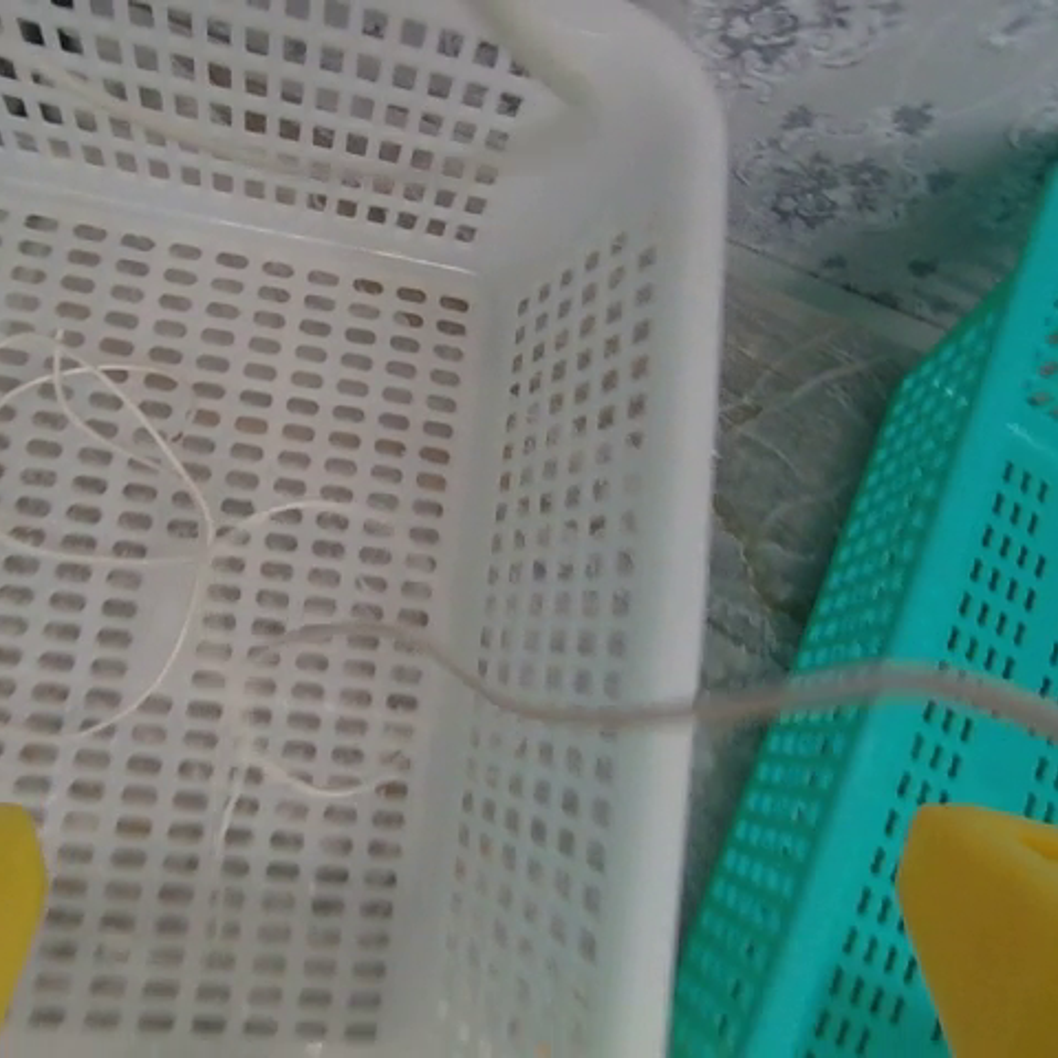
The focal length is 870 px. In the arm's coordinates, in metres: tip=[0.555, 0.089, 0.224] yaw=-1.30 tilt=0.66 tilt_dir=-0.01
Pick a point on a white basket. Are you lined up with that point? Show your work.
White basket: pixel (468, 347)
Spot straight below the gripper: (344, 744)
Gap right in the picture ≈ 0.040 m
Gap up in the picture ≈ 0.138 m
Picture right, in the arm's axes = (cos(yaw), sin(yaw)) = (cos(-1.30), sin(-1.30)) = (0.267, -0.964)
Picture up, in the arm's axes = (-sin(yaw), cos(yaw)) = (0.964, 0.267)
Move = gap right × picture right + gap up × picture up = 0.040 × (0.267, -0.964) + 0.138 × (0.964, 0.267) = (0.144, -0.002) m
New position = tip + move = (0.555, 0.089) + (0.144, -0.002) = (0.699, 0.087) m
Length of the move = √(0.144² + (-0.002)²) = 0.144 m
Lined up (within 0.02 m)? 0.144 ≥ 0.02, so no
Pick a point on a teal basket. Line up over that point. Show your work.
Teal basket: pixel (1010, 578)
Spot straight below the gripper: (344, 744)
Gap right in the picture ≈ 0.264 m
Gap up in the picture ≈ 0.061 m
Picture right, in the arm's axes = (cos(yaw), sin(yaw)) = (cos(-1.30), sin(-1.30)) = (0.267, -0.964)
Picture up, in the arm's axes = (-sin(yaw), cos(yaw)) = (0.964, 0.267)
Move = gap right × picture right + gap up × picture up = 0.264 × (0.267, -0.964) + 0.061 × (0.964, 0.267) = (0.129, -0.238) m
New position = tip + move = (0.555, 0.089) + (0.129, -0.238) = (0.684, -0.149) m
Length of the move = √(0.129² + (-0.238)²) = 0.271 m
Already lined up (within 0.02 m)? 0.271 ≥ 0.02, so no
